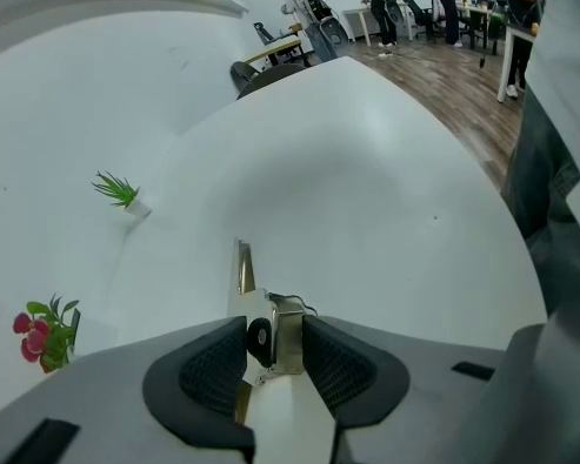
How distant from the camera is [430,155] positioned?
0.153 m

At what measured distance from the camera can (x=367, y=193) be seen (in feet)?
0.526

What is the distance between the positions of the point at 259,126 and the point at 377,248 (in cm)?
30.3

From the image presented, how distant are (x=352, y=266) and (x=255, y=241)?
0.096 meters

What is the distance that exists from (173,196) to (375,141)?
354 millimetres

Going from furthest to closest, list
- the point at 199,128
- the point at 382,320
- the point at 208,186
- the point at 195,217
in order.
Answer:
the point at 199,128 > the point at 208,186 > the point at 195,217 > the point at 382,320

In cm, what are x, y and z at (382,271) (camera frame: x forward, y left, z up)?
(12.5, -7.0, -3.0)

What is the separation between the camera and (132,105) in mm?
350

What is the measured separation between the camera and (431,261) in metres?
0.115

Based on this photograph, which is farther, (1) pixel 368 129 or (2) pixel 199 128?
(2) pixel 199 128

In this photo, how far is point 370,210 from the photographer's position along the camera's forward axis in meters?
0.152

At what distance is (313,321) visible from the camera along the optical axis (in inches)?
3.54

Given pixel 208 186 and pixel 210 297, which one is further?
pixel 208 186

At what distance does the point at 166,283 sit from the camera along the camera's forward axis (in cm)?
19.9

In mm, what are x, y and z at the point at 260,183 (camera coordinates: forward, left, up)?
(221, 37, 62)

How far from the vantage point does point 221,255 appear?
0.187m

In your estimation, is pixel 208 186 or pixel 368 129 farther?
pixel 208 186

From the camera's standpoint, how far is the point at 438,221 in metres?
0.125

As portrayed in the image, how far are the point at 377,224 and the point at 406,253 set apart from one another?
33 millimetres

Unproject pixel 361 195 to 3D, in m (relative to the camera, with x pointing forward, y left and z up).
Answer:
(0.161, -0.068, 0.034)

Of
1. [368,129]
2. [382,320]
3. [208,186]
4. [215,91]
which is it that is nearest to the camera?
[382,320]

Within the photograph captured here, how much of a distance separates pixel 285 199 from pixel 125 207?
35.6 centimetres

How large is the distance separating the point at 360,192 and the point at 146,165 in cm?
55.9
